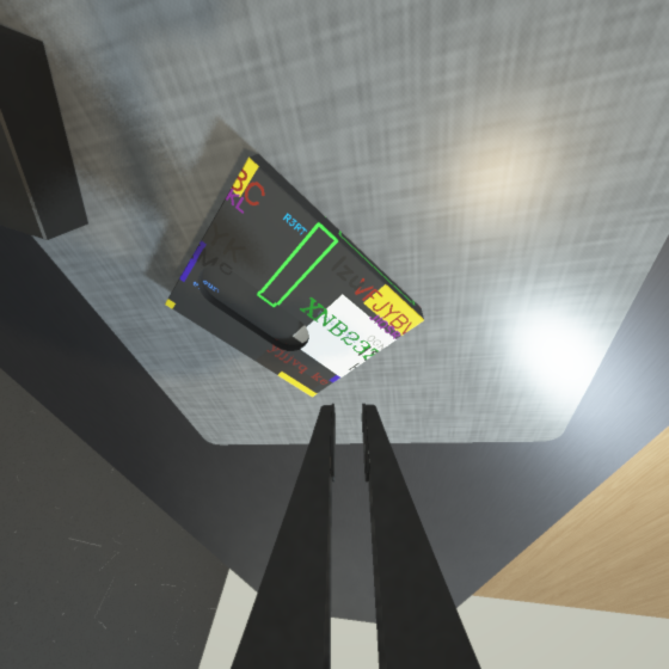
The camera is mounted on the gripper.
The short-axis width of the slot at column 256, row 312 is 2.8 cm.
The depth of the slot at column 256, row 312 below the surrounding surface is 0.6 cm.
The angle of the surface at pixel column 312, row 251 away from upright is 90 degrees.
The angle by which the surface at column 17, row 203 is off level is 0 degrees.
